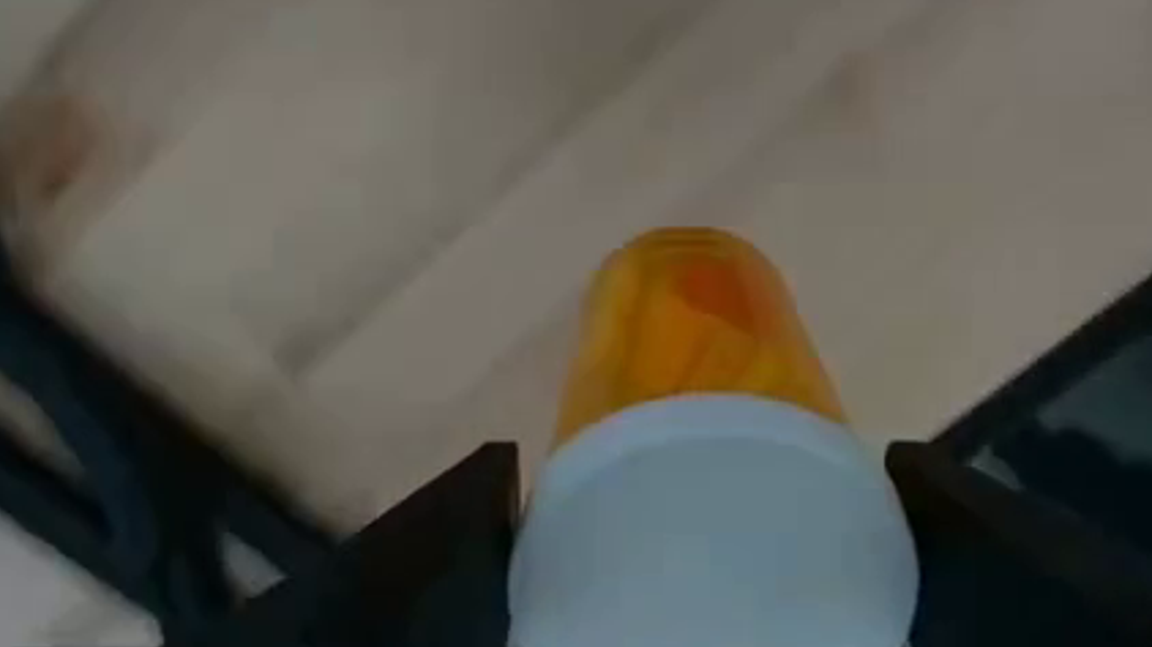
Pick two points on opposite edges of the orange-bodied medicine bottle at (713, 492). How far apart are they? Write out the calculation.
Real size ≈ 3.9 cm
Endpoints: (554, 448), (914, 548)
Size in the image = √((914 − 554)² + (548 − 448)²) = 374 px
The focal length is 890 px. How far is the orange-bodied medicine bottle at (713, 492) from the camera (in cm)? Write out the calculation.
Depth = focal length × real size ÷ size in the image = 890 × 3.9 ÷ 374 = 9.3 cm
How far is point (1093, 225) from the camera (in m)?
0.343
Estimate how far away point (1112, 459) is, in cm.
37.4
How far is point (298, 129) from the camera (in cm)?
30.8
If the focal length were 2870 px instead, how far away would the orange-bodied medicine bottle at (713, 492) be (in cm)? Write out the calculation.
Depth = focal length × real size ÷ size in the image = 2870 × 3.9 ÷ 374 = 29.9 cm
